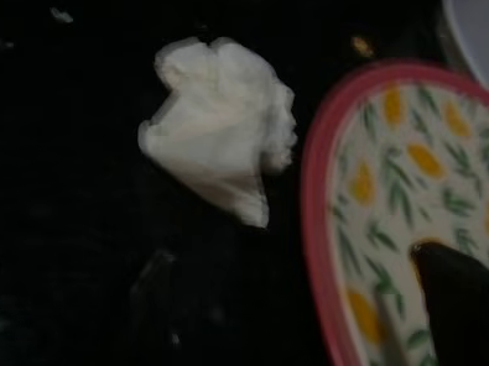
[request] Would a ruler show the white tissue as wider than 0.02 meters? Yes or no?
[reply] Yes.
